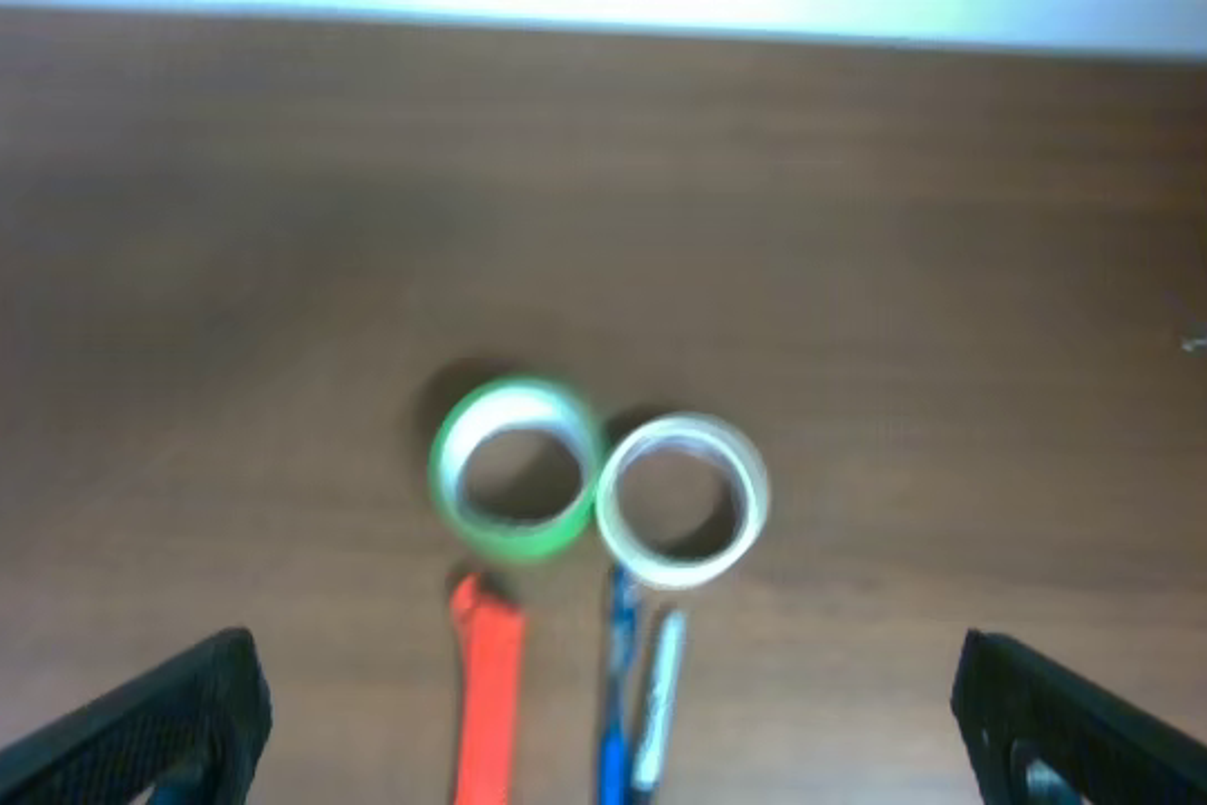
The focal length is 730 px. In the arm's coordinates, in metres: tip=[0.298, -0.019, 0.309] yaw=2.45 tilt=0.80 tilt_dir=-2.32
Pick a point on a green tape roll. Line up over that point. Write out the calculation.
Green tape roll: pixel (517, 403)
Going straight down, the gripper lands at: (584, 679)
Offset right in the picture ≈ -0.041 m
Offset up in the picture ≈ 0.145 m
Picture right, in the arm's axes = (cos(yaw), sin(yaw)) = (cos(2.45), sin(2.45)) = (-0.770, 0.638)
Picture up, in the arm's axes = (-sin(yaw), cos(yaw)) = (-0.638, -0.770)
Move = offset right × picture right + offset up × picture up = -0.041 × (-0.770, 0.638) + 0.145 × (-0.638, -0.770) = (-0.061, -0.138) m
Target = tip + move = (0.298, -0.019) + (-0.061, -0.138) = (0.237, -0.157) m
Distance to move = √((-0.061)² + (-0.138)²) = 0.151 m
Lined up before moving (within 0.02 m)? 0.151 ≥ 0.02, so no
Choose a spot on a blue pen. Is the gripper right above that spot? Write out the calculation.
Blue pen: pixel (620, 584)
Going straight down, the gripper lands at: (584, 679)
Offset right in the picture ≈ 0.020 m
Offset up in the picture ≈ 0.050 m
Picture right, in the arm's axes = (cos(yaw), sin(yaw)) = (cos(2.45), sin(2.45)) = (-0.770, 0.638)
Picture up, in the arm's axes = (-sin(yaw), cos(yaw)) = (-0.638, -0.770)
Move = offset right × picture right + offset up × picture up = 0.020 × (-0.770, 0.638) + 0.050 × (-0.638, -0.770) = (-0.047, -0.026) m
Target = tip + move = (0.298, -0.019) + (-0.047, -0.026) = (0.251, -0.045) m
Distance to move = √((-0.047)² + (-0.026)²) = 0.054 m
Lined up (within 0.02 m)? 0.054 ≥ 0.02, so no
